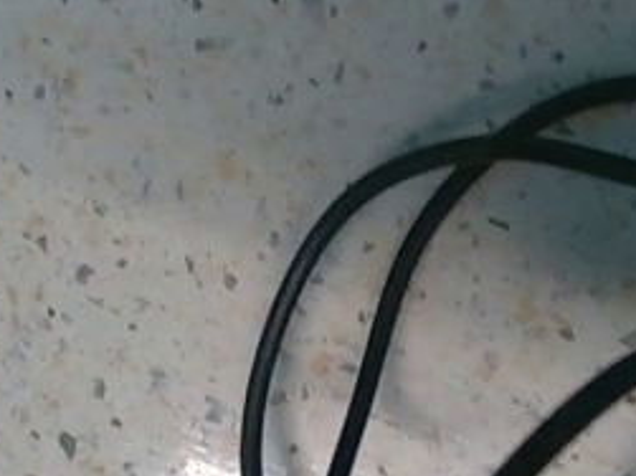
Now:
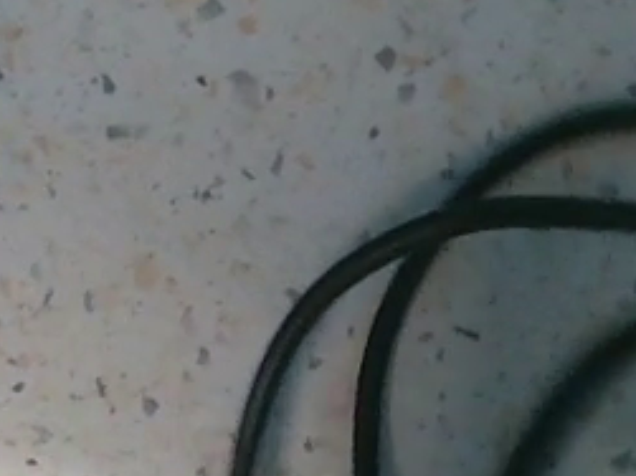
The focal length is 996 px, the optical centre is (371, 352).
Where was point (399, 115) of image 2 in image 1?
[444, 30]
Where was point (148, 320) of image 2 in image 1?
[229, 207]
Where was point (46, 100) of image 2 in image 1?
[145, 16]
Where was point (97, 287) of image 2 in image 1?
[187, 179]
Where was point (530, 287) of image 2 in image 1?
[555, 184]
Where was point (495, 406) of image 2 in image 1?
[521, 288]
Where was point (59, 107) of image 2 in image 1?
[156, 23]
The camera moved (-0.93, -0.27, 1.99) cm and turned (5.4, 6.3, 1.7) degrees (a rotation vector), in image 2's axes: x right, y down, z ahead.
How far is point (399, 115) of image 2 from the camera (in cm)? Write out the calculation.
Match in image 1: (444, 30)
Lens distortion: small
Without the rotation = (444, 30) rotated by (-5.4, -6.3, -1.7) degrees = (326, 131)
Disparity in x = 326 − 399 = -73 px
Pixels from centre = 326 − 371 = -45 px
Depth = (focal length × move right − pixels from centre × move ahead) ÷ disparity = (996 × (-0.93) − (-45) × 1.99) ÷ (-73) = (-926.28 − (-89.55)) ÷ (-73) = -836.73 ÷ (-73) = 11.5 cm
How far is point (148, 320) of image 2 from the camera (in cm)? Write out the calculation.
Match in image 1: (229, 207)
Lens distortion: small
Without the rotation = (229, 207) rotated by (-5.4, -6.3, -1.7) degrees = (114, 306)
Disparity in x = 114 − 148 = -34 px
Pixels from centre = 114 − 371 = -257 px
Depth = (focal length × move right − pixels from centre × move ahead) ÷ disparity = (996 × (-0.93) − (-257) × 1.99) ÷ (-34) = (-926.28 − (-511.43)) ÷ (-34) = -414.85 ÷ (-34) = 12.2 cm
